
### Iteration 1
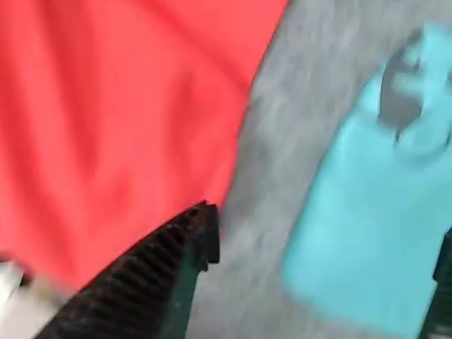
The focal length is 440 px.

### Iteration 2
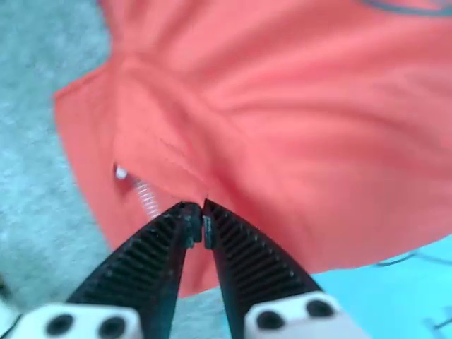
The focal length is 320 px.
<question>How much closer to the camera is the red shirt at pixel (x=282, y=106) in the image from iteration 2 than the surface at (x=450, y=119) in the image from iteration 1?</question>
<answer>2.1 in</answer>
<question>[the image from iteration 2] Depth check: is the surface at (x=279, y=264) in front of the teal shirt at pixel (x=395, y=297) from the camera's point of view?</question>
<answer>yes</answer>
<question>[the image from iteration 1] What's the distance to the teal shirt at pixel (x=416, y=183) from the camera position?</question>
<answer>8.4 in</answer>
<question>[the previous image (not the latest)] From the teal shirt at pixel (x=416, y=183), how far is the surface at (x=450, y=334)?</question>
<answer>5.6 in</answer>
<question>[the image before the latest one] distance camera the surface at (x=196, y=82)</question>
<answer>8.4 in</answer>
